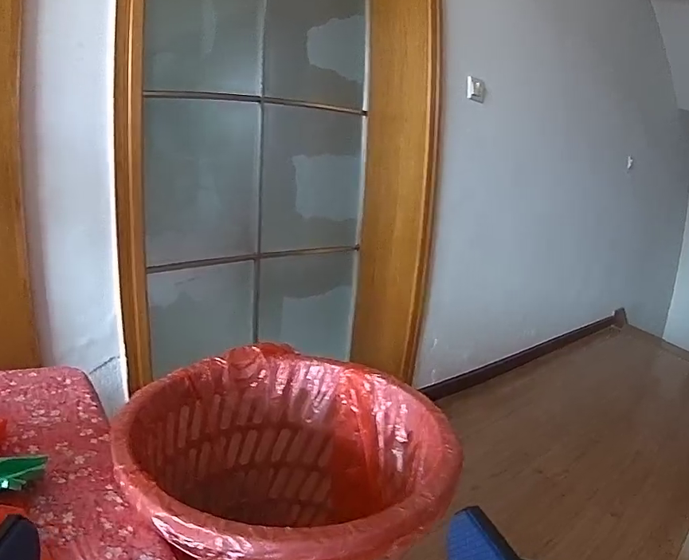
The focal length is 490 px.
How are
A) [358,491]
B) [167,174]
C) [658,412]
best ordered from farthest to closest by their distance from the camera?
[658,412] → [167,174] → [358,491]

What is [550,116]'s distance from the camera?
210.3 centimetres

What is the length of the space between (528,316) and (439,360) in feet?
2.39

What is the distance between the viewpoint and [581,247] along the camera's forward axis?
2616mm

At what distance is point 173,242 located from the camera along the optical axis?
1.40m

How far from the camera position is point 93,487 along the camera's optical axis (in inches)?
11.42

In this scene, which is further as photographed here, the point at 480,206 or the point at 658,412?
the point at 658,412

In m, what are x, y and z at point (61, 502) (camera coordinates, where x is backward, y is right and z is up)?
(-0.265, -0.188, -0.146)

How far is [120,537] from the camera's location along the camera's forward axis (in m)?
0.25

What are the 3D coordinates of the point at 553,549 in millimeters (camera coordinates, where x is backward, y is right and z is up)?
(-1184, 648, -725)

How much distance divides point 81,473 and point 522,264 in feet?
7.03

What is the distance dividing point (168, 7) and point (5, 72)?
0.62 metres

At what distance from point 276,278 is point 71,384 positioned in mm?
1244

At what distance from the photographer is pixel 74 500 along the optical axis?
270 mm

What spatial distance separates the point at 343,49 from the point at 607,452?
1.81m

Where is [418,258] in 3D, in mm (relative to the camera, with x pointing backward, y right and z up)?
(-1648, 250, 75)

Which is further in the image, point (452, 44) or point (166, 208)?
point (452, 44)

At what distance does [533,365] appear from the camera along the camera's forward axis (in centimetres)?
246.6

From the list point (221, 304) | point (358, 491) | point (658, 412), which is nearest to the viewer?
point (358, 491)

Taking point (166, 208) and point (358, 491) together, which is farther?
point (166, 208)

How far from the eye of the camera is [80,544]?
0.23 meters

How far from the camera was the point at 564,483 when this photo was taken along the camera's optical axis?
4.923 feet

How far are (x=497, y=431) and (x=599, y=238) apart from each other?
1674 millimetres
